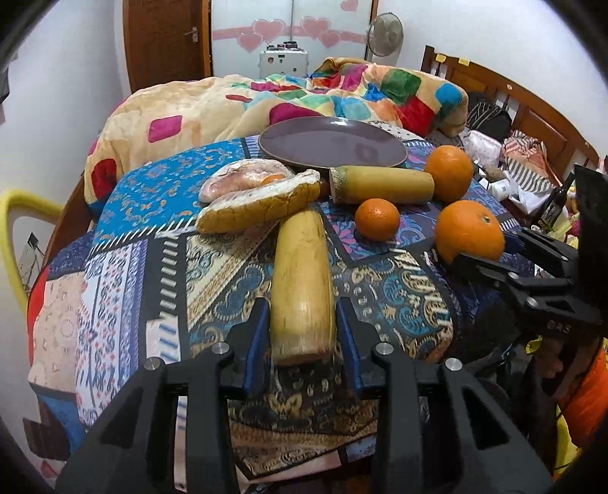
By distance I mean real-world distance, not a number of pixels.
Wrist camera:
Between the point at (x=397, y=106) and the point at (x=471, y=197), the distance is fifty-three centimetres.
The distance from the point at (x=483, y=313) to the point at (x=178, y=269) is twenty-five centimetres.
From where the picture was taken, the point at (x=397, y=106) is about sixty-one centimetres away.
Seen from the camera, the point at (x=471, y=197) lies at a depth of twenty-five centimetres.
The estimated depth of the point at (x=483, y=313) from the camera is fifteen centimetres.
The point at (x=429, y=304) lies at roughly fourteen centimetres from the camera.
